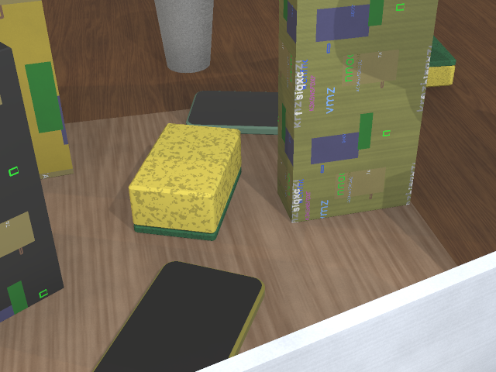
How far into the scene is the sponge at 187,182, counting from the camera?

About 48.3 centimeters.

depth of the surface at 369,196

About 51.1 centimeters.

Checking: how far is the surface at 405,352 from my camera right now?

About 28.4 centimeters.

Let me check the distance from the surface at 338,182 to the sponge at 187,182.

About 10.8 centimeters.

